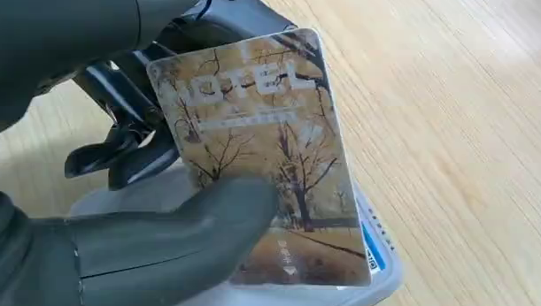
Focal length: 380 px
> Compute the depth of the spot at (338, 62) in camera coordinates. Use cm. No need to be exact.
Its depth is about 26 cm.
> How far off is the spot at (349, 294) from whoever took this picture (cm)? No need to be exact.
Approximately 16 cm.
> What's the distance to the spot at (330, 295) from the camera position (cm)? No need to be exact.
The spot at (330, 295) sits about 16 cm away.
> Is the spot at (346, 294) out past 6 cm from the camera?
Yes
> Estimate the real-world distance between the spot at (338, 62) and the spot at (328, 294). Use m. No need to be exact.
I'd say 0.16 m.
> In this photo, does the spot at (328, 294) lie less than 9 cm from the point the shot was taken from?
No
